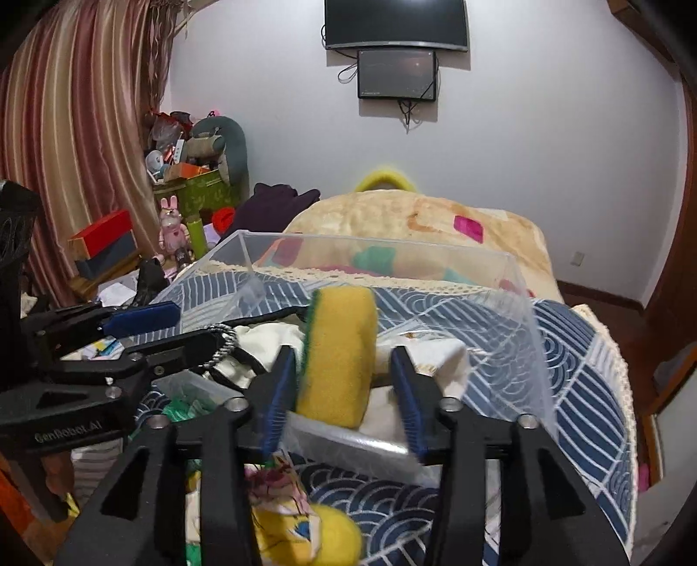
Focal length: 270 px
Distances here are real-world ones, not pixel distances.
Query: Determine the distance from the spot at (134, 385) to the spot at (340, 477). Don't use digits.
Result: twelve centimetres
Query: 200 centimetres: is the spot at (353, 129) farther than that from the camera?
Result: no
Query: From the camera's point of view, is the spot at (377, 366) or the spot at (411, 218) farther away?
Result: the spot at (411, 218)
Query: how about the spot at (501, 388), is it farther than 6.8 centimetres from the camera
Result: yes
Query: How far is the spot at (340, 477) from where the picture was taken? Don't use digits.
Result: thirteen centimetres
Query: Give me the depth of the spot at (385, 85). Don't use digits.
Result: one hundred five centimetres
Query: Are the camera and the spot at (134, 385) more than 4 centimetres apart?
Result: yes
